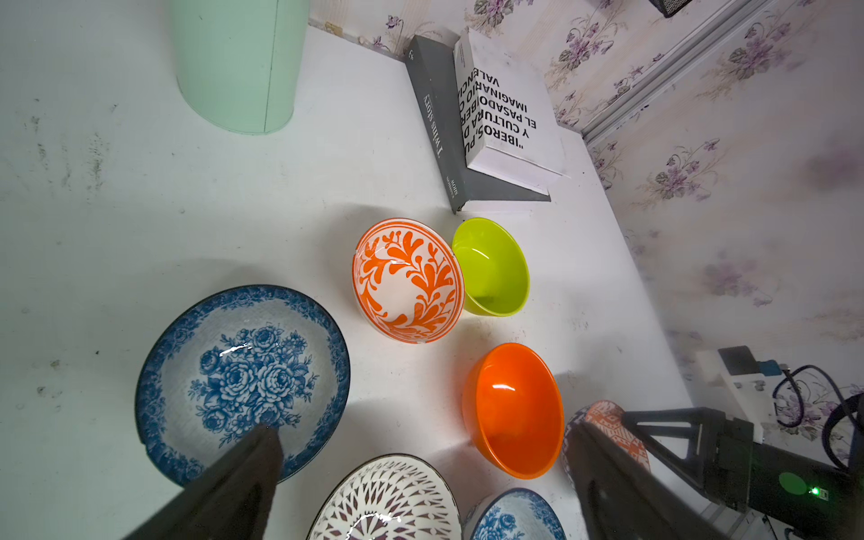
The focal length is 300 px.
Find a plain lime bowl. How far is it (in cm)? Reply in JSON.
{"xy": [490, 257], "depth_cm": 39.2}
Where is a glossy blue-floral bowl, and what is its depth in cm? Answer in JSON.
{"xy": [247, 362], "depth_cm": 23.4}
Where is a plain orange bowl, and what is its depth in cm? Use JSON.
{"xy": [511, 396], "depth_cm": 33.3}
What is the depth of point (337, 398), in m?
0.22
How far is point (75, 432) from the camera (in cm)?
18.7
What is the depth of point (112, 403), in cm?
19.9
